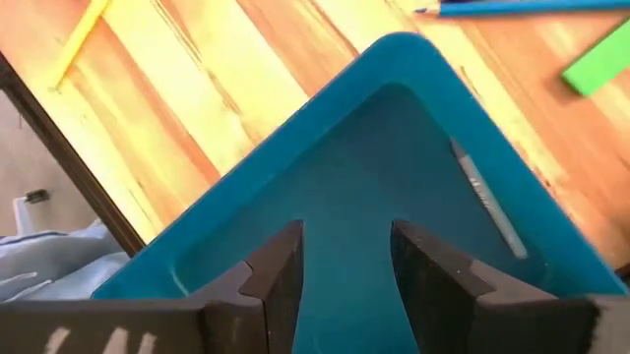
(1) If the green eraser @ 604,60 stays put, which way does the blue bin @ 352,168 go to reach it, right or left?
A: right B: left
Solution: A
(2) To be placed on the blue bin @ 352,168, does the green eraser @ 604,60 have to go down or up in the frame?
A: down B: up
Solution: A
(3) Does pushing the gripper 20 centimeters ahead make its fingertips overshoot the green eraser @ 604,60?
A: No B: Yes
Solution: B
